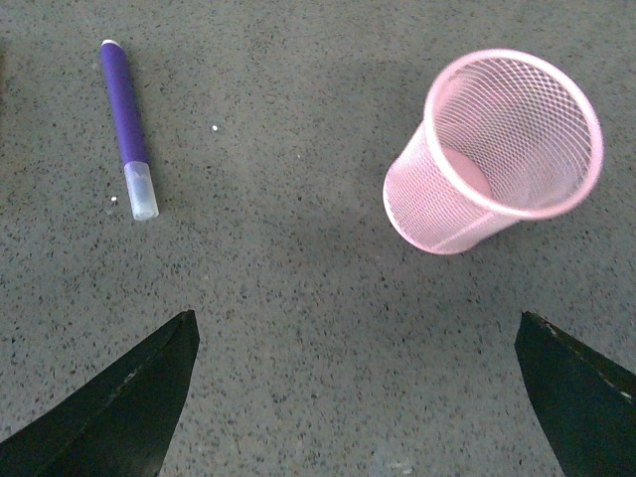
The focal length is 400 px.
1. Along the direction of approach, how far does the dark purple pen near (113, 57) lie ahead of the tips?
For the fingertips to be even with the dark purple pen, the arm must advance 8.7 inches.
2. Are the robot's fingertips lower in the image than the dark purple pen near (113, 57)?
Yes.
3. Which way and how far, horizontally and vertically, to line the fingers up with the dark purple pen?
In the wrist camera view, aligning the jaws with the dark purple pen takes a move of 5.9 inches to the left and 1.8 inches up.
